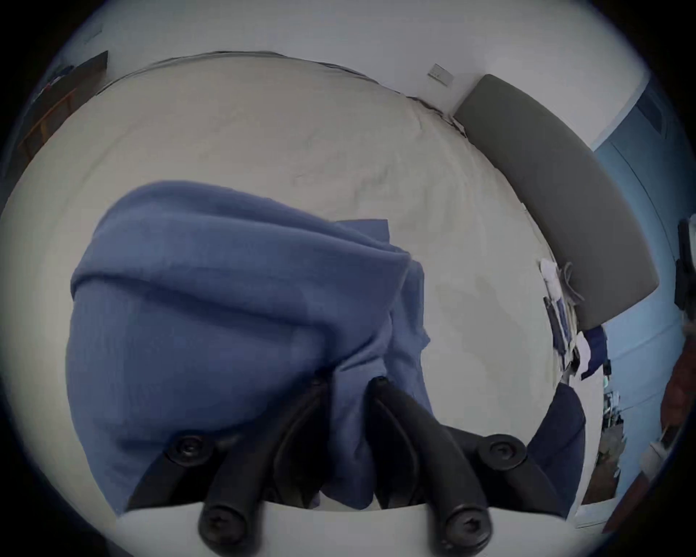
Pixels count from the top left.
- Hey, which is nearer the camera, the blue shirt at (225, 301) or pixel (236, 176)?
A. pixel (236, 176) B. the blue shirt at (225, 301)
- B. the blue shirt at (225, 301)
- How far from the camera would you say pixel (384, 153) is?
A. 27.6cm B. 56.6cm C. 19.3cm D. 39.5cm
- A. 27.6cm
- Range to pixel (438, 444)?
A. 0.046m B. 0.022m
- A. 0.046m
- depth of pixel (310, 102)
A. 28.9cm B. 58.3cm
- A. 28.9cm
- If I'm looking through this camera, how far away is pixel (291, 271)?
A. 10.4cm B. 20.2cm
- A. 10.4cm
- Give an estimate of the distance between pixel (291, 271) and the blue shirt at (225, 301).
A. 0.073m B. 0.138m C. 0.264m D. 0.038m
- D. 0.038m
